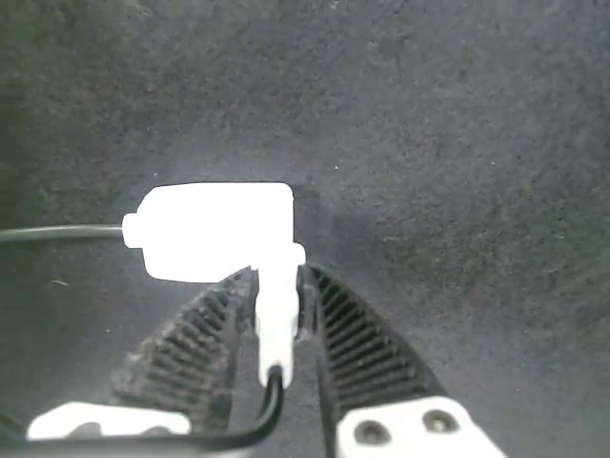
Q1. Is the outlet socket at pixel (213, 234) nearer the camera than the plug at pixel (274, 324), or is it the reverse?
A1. plug

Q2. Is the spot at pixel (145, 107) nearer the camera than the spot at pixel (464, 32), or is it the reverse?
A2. spot at pixel (464, 32)

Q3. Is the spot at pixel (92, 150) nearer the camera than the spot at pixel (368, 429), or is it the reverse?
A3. spot at pixel (368, 429)

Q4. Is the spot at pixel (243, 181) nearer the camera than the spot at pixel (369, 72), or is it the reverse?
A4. spot at pixel (369, 72)

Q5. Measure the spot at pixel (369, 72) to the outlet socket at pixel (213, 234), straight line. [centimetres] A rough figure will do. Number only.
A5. 7

